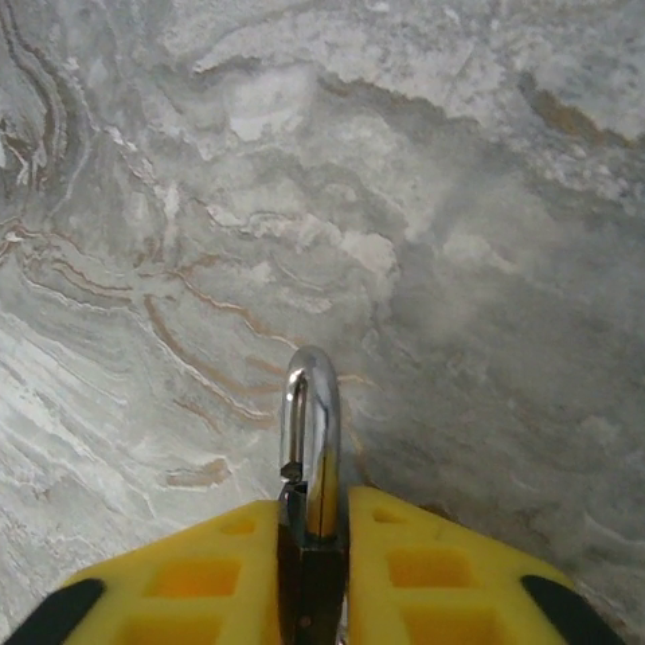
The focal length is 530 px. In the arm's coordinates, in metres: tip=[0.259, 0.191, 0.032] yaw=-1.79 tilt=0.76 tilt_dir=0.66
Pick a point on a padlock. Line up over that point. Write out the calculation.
Padlock: pixel (311, 551)
Spot straight below the gripper: (312, 521)
Offset right in the image ≈ 0.007 m
Offset up in the image ≈ -0.002 m
Image right, in the arm's axes = (cos(yaw), sin(yaw)) = (cos(-1.79), sin(-1.79)) = (-0.217, -0.976)
Image up, in the arm's axes = (-sin(yaw), cos(yaw)) = (0.976, -0.217)
Move = offset right × image right + offset up × image up = 0.007 × (-0.217, -0.976) + (-0.002) × (0.976, -0.217) = (-0.003, -0.006) m
Target = tip + move = (0.259, 0.191) + (-0.003, -0.006) = (0.256, 0.185) m
Distance to move = √((-0.003)² + (-0.006)²) = 0.007 m
Lined up before the move (within 0.02 m)? 0.007 < 0.02, so yes
